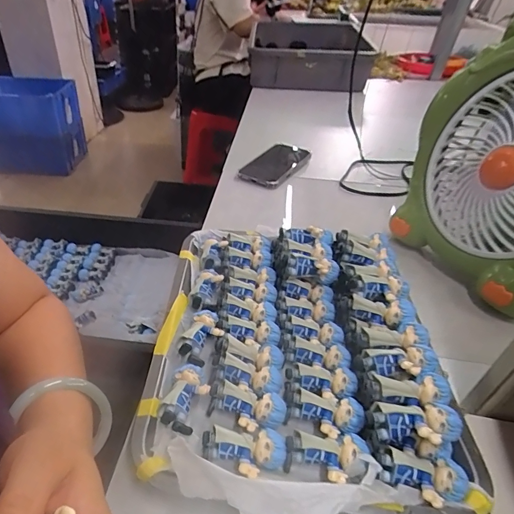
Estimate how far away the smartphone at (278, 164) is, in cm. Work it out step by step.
Opposite edges: (237, 177), (310, 152)
Physical size parallel to the image plane ≈ 14.6 cm
Size in pixels = √((310 - 237)² + (177 - 152)²) = 77 px
Focal length ≈ 380 px
Distance = focal length × physical size / size in pixels = 380 × 14.6 / 77 = 72.1 cm
